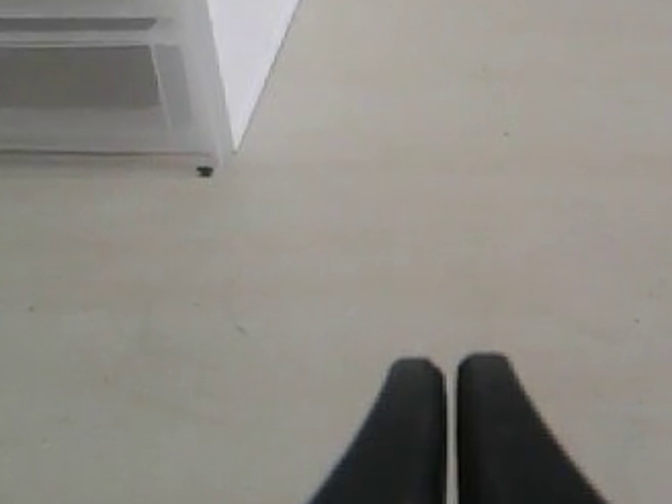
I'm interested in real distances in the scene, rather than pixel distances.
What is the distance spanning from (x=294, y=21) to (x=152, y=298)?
24.7 cm

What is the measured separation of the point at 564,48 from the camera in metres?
0.547

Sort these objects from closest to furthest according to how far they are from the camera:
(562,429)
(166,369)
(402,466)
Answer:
(402,466)
(562,429)
(166,369)

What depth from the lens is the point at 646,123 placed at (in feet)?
1.575

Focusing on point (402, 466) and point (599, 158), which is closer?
point (402, 466)

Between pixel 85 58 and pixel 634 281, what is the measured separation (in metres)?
0.260

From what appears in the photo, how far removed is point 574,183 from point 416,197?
72mm

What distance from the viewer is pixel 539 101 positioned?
19.96 inches

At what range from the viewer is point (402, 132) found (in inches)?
19.54

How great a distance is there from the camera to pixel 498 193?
0.449 metres

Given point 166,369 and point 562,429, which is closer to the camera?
point 562,429

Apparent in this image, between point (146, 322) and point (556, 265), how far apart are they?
163 mm

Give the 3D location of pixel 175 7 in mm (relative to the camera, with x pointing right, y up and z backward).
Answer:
(-70, 107, -445)

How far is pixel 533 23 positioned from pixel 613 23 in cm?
4.7

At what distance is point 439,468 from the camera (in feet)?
0.307

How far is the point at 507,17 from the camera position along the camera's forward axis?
0.585m

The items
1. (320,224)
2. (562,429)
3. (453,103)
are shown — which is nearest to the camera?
(562,429)

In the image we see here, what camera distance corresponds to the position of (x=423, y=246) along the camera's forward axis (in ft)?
1.396

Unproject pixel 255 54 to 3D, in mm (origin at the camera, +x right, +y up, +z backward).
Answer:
(-42, 102, -524)

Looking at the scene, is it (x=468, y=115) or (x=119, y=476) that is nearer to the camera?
(x=119, y=476)

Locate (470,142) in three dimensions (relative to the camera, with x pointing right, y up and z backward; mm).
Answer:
(65, 53, -483)

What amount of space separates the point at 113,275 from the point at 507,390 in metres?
0.346

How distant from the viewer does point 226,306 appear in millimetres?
411
